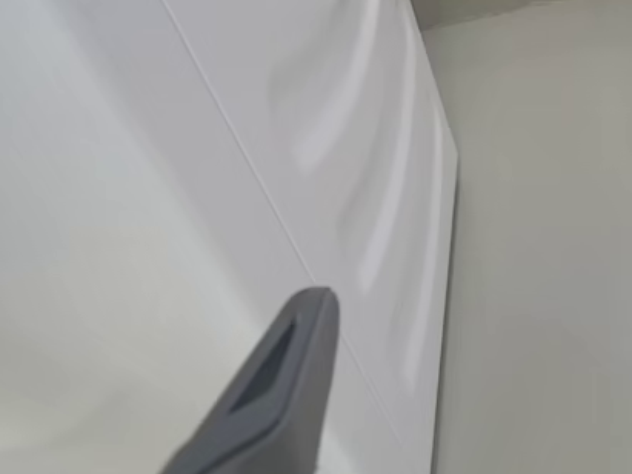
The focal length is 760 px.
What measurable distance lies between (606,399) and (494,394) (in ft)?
0.26

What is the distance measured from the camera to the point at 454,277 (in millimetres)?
613

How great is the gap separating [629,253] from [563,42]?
0.35m

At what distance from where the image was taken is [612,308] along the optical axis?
53.1cm

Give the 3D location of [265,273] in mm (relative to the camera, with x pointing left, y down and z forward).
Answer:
(20, 15, 324)

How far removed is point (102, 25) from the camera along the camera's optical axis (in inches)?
9.69

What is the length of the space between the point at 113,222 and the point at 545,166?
18.74 inches

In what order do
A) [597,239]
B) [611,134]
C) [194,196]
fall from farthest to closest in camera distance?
[611,134], [597,239], [194,196]

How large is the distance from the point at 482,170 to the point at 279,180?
1.312ft

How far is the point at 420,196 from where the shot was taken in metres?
0.56

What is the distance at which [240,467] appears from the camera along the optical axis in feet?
0.25

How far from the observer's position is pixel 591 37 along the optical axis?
803 mm

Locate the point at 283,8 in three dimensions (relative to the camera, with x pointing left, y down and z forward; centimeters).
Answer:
(1.5, -11.2, 37.1)

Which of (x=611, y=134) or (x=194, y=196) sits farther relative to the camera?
(x=611, y=134)

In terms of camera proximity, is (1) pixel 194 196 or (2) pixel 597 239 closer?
(1) pixel 194 196

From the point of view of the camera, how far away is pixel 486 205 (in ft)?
2.17

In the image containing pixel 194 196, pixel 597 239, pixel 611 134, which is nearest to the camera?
pixel 194 196

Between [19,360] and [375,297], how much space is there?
0.18 metres

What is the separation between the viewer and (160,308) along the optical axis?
0.32 meters

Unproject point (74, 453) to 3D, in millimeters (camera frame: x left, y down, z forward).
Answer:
(119, 109, 415)

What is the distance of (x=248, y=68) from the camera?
12.91 inches

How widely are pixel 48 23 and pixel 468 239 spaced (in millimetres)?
458

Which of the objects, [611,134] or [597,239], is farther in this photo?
[611,134]
